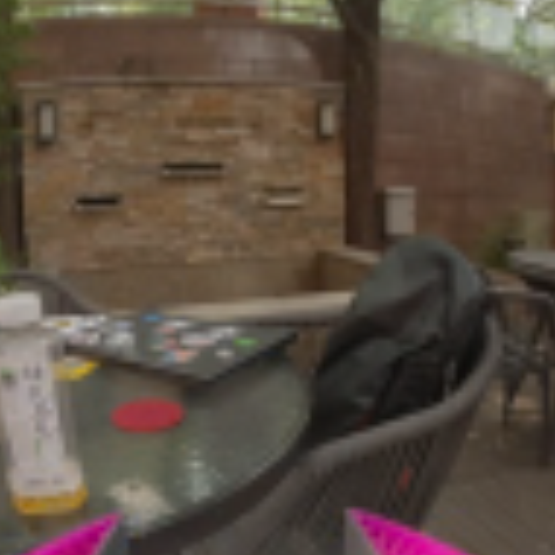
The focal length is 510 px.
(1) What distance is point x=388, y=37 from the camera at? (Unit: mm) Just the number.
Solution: 4242
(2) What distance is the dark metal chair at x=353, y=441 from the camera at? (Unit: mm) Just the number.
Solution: 595
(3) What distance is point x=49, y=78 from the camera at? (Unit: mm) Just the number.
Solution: 3311
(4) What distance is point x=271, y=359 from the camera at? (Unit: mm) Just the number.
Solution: 815
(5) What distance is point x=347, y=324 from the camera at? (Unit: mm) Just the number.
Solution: 926
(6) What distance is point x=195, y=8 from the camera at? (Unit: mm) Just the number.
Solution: 3679
